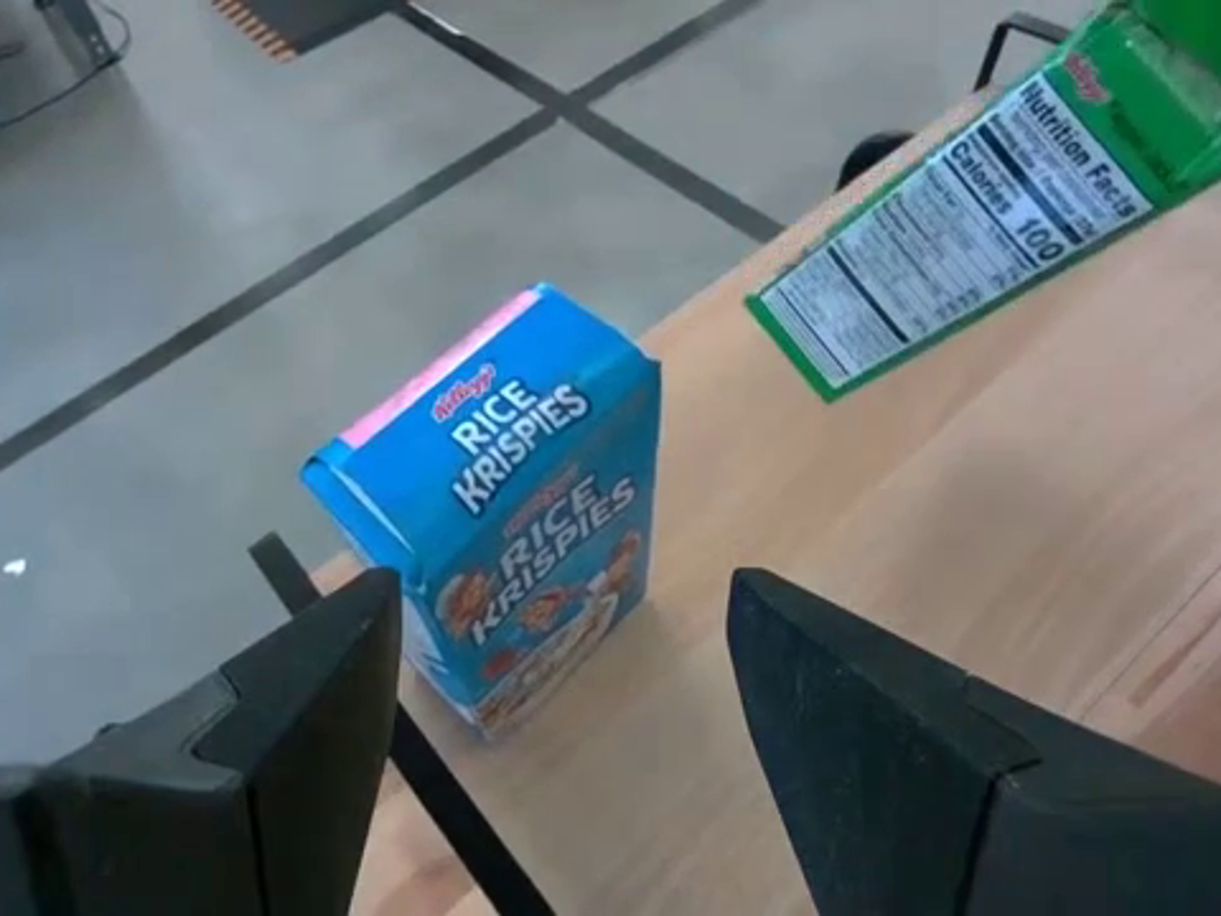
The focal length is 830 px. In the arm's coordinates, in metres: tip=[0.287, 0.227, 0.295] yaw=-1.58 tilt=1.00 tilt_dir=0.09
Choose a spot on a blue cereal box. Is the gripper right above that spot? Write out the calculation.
Blue cereal box: pixel (482, 484)
Spot straight below the gripper: (620, 859)
Gap right in the image: about -0.019 m
Gap up in the image: about 0.045 m
Image right, in the arm's axes = (cos(yaw), sin(yaw)) = (cos(-1.58), sin(-1.58)) = (-0.009, -1.000)
Image up, in the arm's axes = (-sin(yaw), cos(yaw)) = (1.000, -0.009)
Move = gap right * image right + gap up * image up = -0.019 * (-0.009, -1.000) + 0.045 * (1.000, -0.009) = (0.045, 0.019) m
Target = tip + move = (0.287, 0.227) + (0.045, 0.019) = (0.332, 0.246) m
Length of the move = sqrt(0.045^2 + 0.019^2) = 0.049 m
Lined up (within 0.02 m)? 0.049 >= 0.02, so no
